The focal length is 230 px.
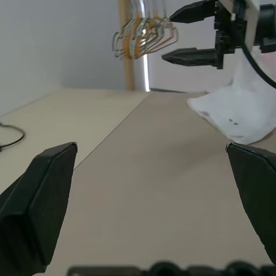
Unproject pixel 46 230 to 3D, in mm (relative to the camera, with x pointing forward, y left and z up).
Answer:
(67, 28, -28)

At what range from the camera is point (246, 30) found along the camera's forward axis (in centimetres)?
27.4

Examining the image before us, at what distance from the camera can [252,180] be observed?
86 mm

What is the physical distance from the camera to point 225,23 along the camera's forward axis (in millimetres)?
279

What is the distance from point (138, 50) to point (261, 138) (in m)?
0.420

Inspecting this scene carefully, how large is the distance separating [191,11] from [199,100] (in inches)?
14.31

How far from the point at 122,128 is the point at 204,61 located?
280 millimetres

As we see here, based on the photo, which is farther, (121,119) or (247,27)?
(121,119)

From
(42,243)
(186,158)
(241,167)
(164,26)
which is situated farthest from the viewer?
(164,26)

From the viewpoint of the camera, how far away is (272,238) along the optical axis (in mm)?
75

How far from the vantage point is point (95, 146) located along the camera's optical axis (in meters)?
0.470

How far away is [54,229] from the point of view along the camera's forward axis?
73 millimetres

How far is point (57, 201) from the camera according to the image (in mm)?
76

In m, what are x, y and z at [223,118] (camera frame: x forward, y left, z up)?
(0.535, -0.199, 0.045)

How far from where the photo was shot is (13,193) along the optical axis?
0.205 feet

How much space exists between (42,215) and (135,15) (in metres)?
0.799

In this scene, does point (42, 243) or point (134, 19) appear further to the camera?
point (134, 19)

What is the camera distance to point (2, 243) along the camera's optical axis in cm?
5.6

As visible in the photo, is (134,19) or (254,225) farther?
(134,19)

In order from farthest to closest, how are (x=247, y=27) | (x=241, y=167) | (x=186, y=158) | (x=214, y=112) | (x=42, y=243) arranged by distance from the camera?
1. (x=214, y=112)
2. (x=186, y=158)
3. (x=247, y=27)
4. (x=241, y=167)
5. (x=42, y=243)

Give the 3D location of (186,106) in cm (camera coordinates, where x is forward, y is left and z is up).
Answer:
(63.5, -13.3, 8.9)

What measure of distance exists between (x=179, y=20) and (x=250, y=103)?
364mm

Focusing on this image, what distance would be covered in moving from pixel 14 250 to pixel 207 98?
2.180 ft
